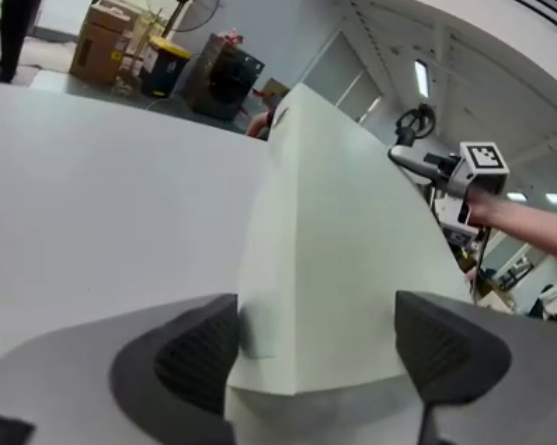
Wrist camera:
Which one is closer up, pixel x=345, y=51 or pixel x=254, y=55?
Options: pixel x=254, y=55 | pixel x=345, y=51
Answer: pixel x=254, y=55
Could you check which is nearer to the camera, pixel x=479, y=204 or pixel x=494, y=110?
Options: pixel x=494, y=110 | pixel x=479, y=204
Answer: pixel x=479, y=204
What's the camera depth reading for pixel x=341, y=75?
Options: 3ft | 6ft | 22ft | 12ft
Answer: 12ft
